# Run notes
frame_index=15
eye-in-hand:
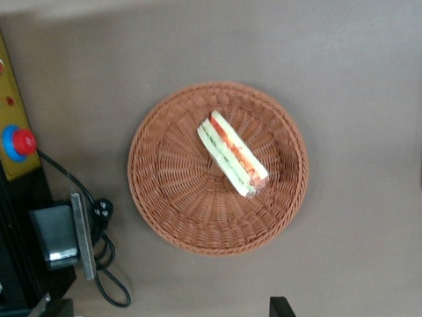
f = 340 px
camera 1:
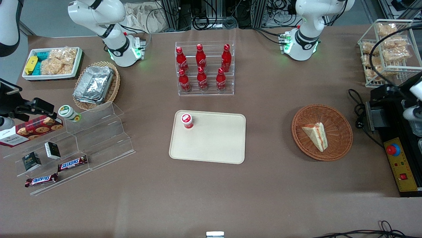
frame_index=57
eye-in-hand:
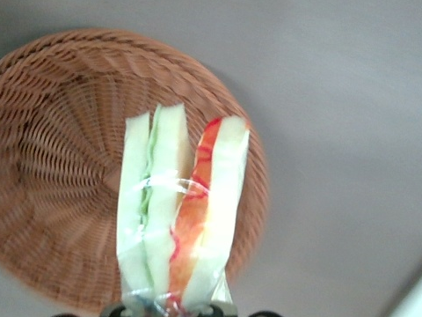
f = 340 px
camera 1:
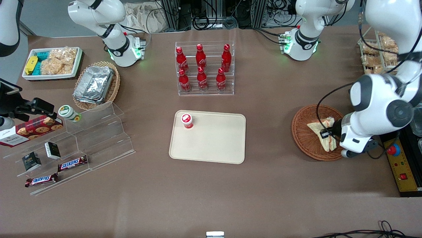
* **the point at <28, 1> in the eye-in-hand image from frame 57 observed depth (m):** 0.320
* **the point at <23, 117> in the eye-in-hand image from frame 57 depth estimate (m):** 0.338
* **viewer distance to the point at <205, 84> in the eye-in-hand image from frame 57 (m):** 0.287
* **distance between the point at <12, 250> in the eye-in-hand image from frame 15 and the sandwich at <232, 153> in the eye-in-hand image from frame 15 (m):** 0.362
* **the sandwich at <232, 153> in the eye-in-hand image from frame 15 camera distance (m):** 0.505
